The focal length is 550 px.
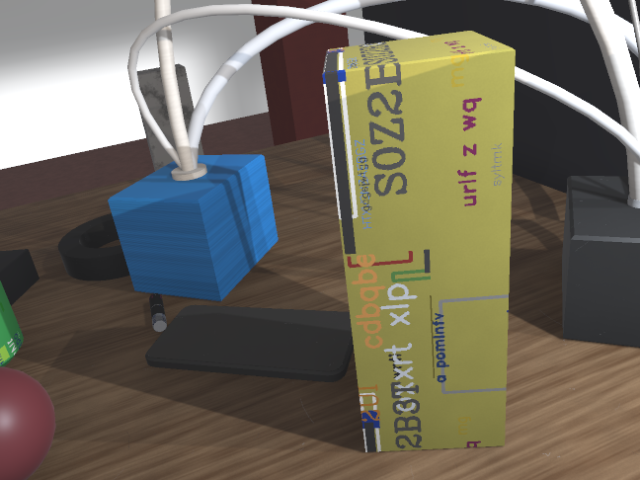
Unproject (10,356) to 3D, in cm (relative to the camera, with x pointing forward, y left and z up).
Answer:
(39.1, 22.5, -8.4)

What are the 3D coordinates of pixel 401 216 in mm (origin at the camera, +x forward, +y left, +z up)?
(228, -34, 10)

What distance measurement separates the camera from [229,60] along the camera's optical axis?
17.16 inches

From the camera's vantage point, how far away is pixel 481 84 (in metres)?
0.204

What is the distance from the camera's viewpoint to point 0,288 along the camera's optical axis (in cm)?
38.8

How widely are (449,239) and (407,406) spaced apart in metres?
0.092

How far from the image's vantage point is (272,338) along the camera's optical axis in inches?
14.70

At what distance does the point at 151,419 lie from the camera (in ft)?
1.073

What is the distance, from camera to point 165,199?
1.355ft

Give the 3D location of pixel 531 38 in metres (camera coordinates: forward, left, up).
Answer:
(0.534, -0.205, 0.196)

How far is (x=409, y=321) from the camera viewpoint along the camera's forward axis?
9.86 inches

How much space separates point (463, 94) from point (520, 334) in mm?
208

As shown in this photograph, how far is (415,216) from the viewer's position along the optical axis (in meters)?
0.228

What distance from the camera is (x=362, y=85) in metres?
0.205
